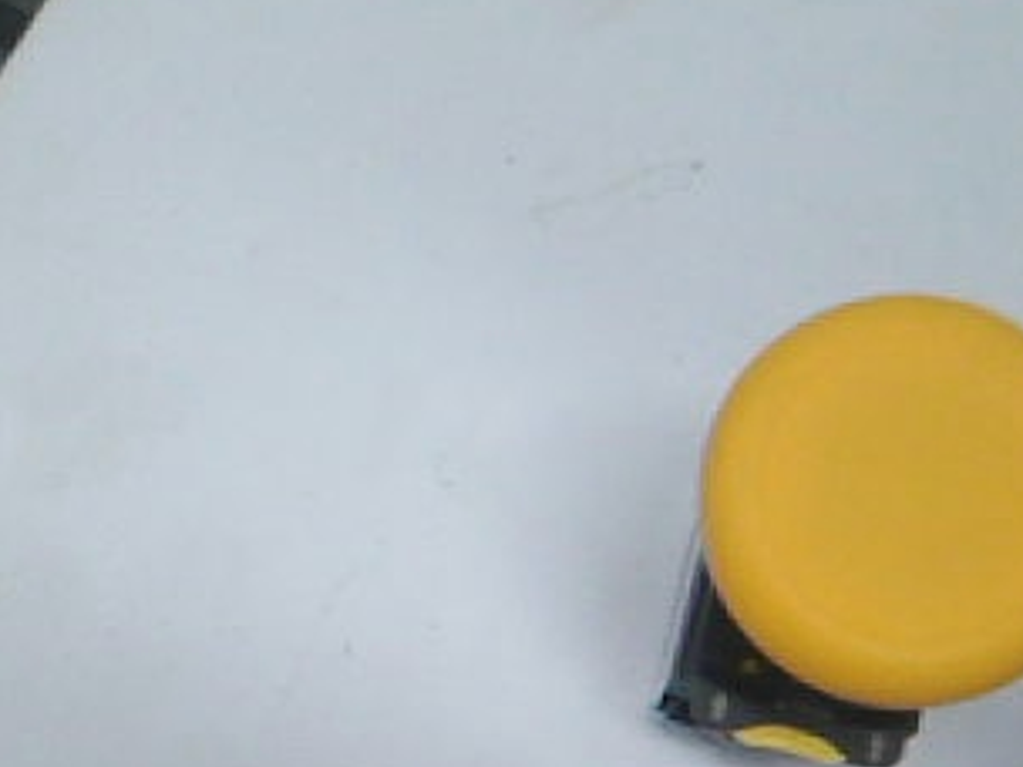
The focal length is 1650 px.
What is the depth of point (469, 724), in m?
0.221
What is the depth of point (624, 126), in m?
0.236
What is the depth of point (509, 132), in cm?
23.5
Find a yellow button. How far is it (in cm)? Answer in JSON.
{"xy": [906, 479], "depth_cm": 15.0}
